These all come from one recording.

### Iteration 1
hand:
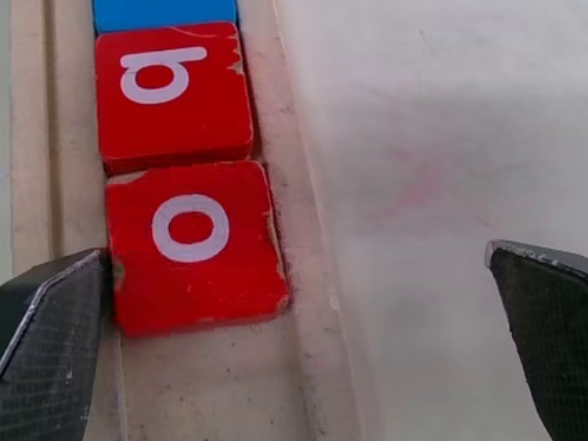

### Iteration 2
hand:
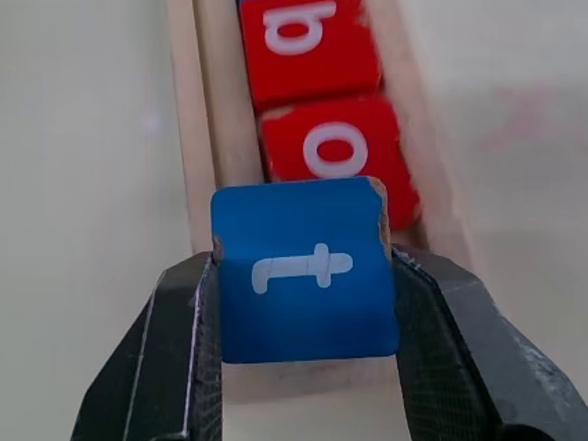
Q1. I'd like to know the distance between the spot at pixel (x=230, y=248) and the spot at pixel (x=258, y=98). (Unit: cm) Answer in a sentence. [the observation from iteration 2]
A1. The segment joining the spot at pixel (x=230, y=248) and the spot at pixel (x=258, y=98) has a length of 4.5cm.

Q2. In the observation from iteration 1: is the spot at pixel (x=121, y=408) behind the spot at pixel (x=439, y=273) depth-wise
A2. no

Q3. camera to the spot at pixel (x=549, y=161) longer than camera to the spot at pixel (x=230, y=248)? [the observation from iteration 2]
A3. yes

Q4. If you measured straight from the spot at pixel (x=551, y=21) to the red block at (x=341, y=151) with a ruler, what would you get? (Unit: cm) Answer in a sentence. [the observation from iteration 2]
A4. Measured in 3D, the distance from the spot at pixel (x=551, y=21) to the red block at (x=341, y=151) is 7.3cm.

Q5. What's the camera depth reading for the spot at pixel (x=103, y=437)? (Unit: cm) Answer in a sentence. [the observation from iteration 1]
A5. The distance from the camera to the spot at pixel (x=103, y=437) comes out to 8.7cm.

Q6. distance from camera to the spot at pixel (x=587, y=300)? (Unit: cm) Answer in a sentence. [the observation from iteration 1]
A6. The camera sees the spot at pixel (x=587, y=300) at a depth of 7.5cm.

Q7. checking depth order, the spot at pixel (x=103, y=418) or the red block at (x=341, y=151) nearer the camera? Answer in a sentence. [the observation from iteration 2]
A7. Between the spot at pixel (x=103, y=418) and the red block at (x=341, y=151), the one more in the foreground is the spot at pixel (x=103, y=418).

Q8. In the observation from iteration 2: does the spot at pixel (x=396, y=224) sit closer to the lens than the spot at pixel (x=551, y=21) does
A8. yes

